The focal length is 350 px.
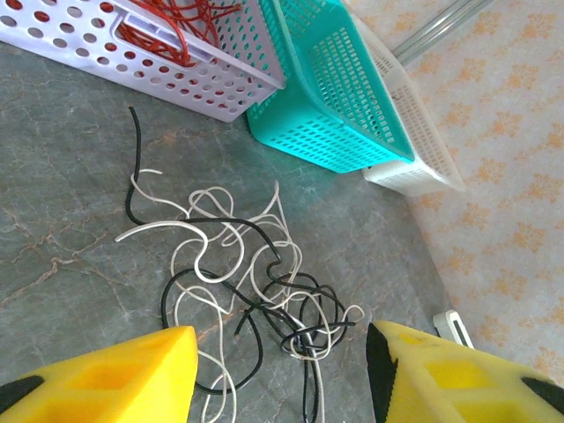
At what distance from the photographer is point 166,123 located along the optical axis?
0.322 metres

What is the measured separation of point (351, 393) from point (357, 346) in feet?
0.176

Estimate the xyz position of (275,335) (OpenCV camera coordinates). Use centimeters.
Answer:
(-0.2, 10.9, 30.6)

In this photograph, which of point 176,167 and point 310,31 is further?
point 310,31

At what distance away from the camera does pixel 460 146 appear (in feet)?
2.387

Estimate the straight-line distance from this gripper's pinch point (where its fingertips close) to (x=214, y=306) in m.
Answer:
0.170

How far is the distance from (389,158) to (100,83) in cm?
34.5

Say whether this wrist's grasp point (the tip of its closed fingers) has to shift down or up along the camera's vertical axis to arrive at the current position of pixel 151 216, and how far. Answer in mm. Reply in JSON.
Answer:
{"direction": "up", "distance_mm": 32}

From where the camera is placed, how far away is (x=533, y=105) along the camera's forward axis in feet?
2.124

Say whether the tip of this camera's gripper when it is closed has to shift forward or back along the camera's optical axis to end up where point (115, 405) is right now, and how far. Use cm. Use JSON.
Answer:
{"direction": "back", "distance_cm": 3.7}

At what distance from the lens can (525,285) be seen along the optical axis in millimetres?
632

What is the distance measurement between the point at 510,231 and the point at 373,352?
70.6 cm

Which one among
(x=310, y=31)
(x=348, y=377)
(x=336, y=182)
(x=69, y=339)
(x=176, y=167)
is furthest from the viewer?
(x=310, y=31)

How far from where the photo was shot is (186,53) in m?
0.266

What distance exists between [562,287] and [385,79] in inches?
21.54

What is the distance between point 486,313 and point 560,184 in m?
0.271

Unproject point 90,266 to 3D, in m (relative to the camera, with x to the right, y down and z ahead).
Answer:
(-0.119, 0.035, 0.219)

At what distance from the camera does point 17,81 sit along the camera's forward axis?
237 mm

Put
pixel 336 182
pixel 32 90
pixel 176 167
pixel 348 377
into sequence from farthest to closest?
pixel 336 182 > pixel 348 377 > pixel 176 167 > pixel 32 90

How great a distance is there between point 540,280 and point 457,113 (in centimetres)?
36.7

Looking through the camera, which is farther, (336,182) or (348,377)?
(336,182)

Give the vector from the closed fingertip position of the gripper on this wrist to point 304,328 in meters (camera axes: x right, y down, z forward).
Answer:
(0.023, 0.069, 0.217)

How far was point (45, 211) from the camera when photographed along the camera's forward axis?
0.214 meters

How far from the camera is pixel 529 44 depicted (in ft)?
2.163

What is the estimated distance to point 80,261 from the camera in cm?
21.6

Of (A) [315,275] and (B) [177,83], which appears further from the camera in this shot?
(A) [315,275]

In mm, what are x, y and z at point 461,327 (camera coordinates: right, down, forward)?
(301, 189, 564)
